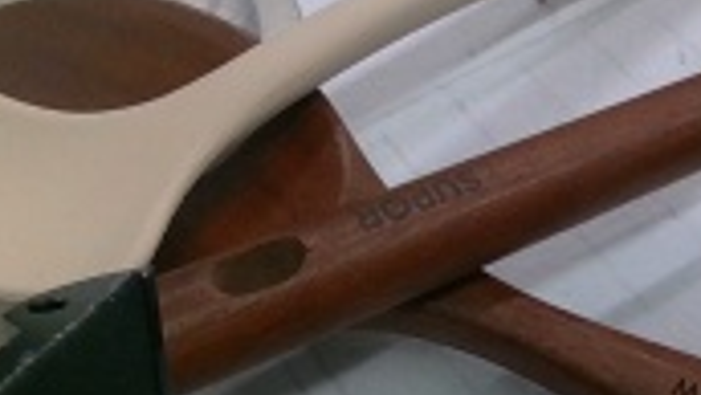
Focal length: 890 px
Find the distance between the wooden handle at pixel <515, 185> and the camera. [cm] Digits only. 15.4
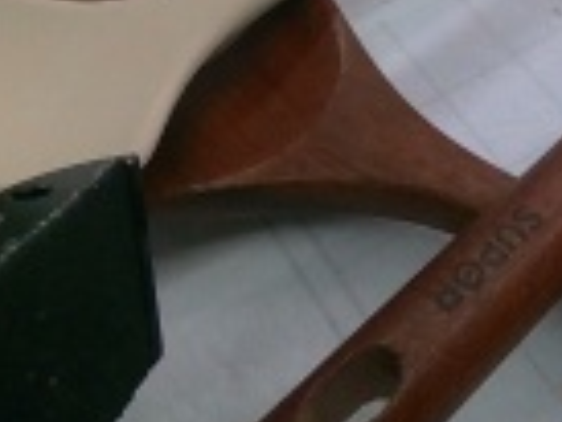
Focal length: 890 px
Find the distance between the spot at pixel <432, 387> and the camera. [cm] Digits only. 12.7
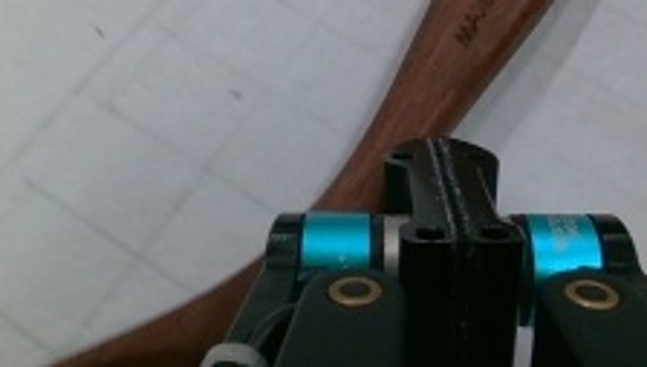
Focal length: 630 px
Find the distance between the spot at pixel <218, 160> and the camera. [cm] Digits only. 12.0
